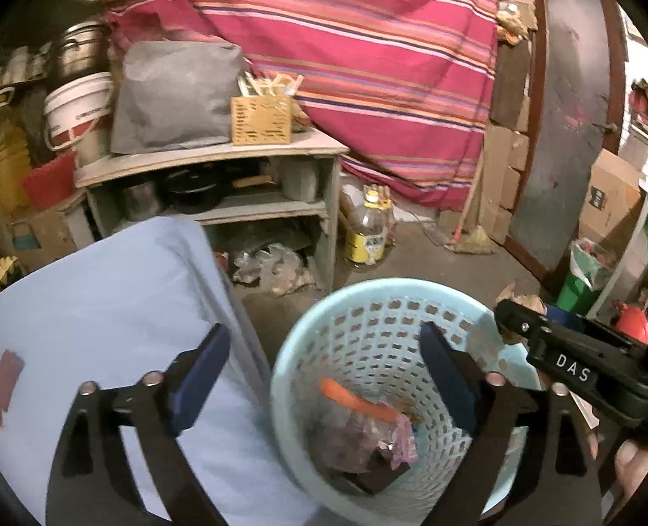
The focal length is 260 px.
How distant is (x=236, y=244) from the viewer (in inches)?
35.70

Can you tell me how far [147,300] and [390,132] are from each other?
1.07m

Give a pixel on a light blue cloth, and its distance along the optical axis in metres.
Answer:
(113, 308), 0.228 metres

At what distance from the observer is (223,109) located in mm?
561

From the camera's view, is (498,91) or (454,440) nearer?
(454,440)

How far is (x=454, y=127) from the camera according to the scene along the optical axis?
104.0cm

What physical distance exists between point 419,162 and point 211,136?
0.94m

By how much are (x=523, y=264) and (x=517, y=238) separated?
0.16 meters

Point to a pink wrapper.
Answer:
(401, 440)

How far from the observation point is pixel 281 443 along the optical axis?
134mm

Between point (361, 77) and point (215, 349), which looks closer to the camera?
point (215, 349)

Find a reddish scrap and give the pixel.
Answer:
[2, 384]

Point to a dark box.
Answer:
[376,478]

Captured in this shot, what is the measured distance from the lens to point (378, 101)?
0.88 m

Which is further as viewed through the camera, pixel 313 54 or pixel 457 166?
pixel 457 166

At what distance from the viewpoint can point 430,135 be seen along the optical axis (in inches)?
40.92

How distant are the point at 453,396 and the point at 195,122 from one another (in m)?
0.75

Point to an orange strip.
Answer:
(357, 403)

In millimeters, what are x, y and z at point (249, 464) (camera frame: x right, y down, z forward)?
(-52, 142, 135)

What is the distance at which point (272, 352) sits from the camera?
760mm

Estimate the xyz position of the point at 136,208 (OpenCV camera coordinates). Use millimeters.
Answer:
(-589, -168, 645)

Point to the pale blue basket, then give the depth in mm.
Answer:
(290, 359), 190 mm

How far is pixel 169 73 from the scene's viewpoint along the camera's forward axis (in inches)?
17.92
